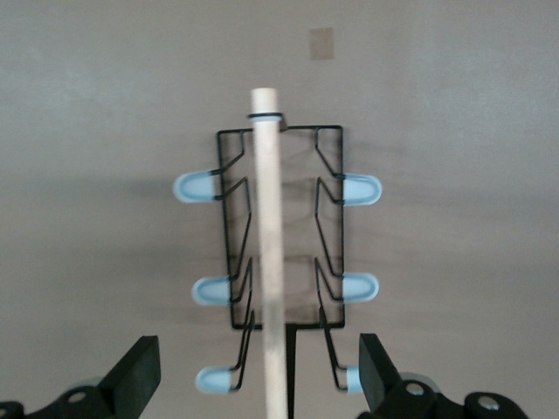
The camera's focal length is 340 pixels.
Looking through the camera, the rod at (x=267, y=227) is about 20 centimeters away.
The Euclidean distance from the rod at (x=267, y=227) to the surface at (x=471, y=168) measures 27 centimeters.
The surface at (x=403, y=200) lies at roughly 36 centimeters from the camera.
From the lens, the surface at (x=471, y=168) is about 35 centimeters away.
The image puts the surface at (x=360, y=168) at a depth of 36 centimeters.
